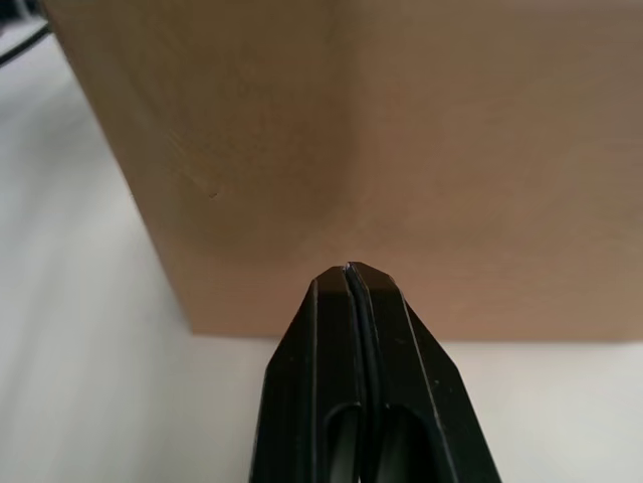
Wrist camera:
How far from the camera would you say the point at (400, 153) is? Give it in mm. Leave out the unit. 88
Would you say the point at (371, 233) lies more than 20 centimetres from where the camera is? no
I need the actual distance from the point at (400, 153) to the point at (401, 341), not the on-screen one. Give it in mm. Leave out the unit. 43
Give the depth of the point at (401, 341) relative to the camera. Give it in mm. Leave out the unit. 65
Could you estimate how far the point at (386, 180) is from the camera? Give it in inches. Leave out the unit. 3.7
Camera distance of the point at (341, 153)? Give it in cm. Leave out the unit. 8.9
